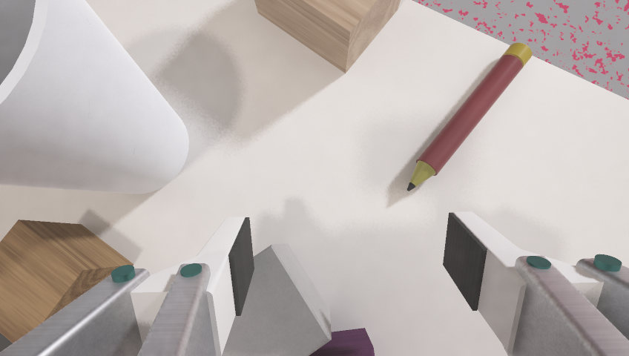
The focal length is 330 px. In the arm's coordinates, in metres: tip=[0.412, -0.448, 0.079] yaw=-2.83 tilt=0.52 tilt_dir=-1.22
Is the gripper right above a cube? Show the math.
Cube: at (48, 271)
Where the gripper would land: (341, 241)
Gap right in the picture ≈ -0.115 m
Gap up in the picture ≈ -0.009 m
Picture right, in the arm's axes = (cos(yaw), sin(yaw)) = (cos(-2.83), sin(-2.83)) = (-0.952, -0.307)
Picture up, in the arm's axes = (-sin(yaw), cos(yaw)) = (0.307, -0.952)
Move = gap right × picture right + gap up × picture up = -0.115 × (-0.952, -0.307) + (-0.009) × (0.307, -0.952) = (0.107, 0.044) m
Goal = tip + move = (0.412, -0.448) + (0.107, 0.044) = (0.519, -0.404) m
Distance to move = √(0.107² + 0.044²) = 0.116 m
Lined up (within 0.02 m)? 0.116 ≥ 0.02, so no
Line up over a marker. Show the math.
Marker: at (470, 113)
Where the gripper would land: (341, 241)
Gap right in the picture ≈ 0.064 m
Gap up in the picture ≈ 0.058 m
Picture right, in the arm's axes = (cos(yaw), sin(yaw)) = (cos(-2.83), sin(-2.83)) = (-0.952, -0.307)
Picture up, in the arm's axes = (-sin(yaw), cos(yaw)) = (0.307, -0.952)
Move = gap right × picture right + gap up × picture up = 0.064 × (-0.952, -0.307) + 0.058 × (0.307, -0.952) = (-0.043, -0.075) m
Goal = tip + move = (0.412, -0.448) + (-0.043, -0.075) = (0.369, -0.523) m
Distance to move = √((-0.043)² + (-0.075)²) = 0.086 m
Lined up before the move (within 0.02 m)? 0.086 ≥ 0.02, so no
